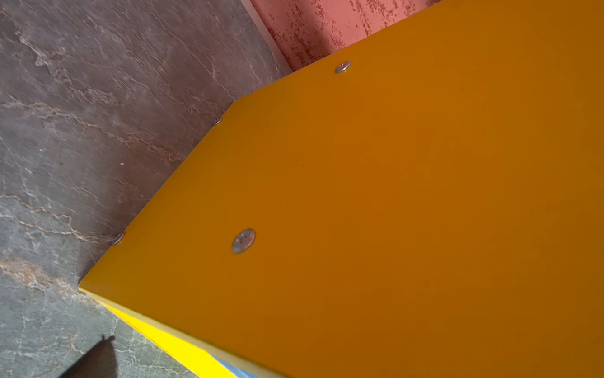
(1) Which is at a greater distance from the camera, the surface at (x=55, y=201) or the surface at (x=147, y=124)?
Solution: The surface at (x=147, y=124).
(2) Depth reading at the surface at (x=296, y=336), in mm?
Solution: 77 millimetres.
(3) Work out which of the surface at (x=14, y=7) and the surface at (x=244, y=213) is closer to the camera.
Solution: The surface at (x=244, y=213).
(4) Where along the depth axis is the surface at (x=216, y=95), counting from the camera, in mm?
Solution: 284 millimetres.
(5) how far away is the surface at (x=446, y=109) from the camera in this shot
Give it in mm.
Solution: 110 millimetres.
